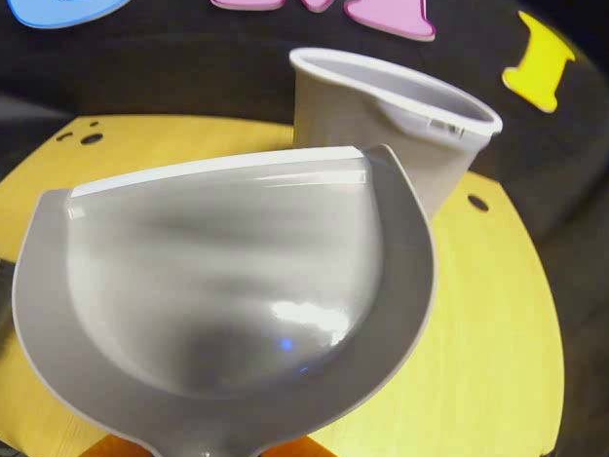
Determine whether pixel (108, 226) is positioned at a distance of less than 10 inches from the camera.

yes

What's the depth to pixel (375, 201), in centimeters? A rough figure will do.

17 centimeters.

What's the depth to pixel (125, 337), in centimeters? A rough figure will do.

The camera is 13 centimeters from pixel (125, 337).

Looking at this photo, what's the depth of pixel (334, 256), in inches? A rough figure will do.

About 6 inches.

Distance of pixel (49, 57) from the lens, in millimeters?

Estimated at 370 millimeters.

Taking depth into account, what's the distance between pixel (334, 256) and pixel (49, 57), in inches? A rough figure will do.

Roughly 26 inches in a straight line.

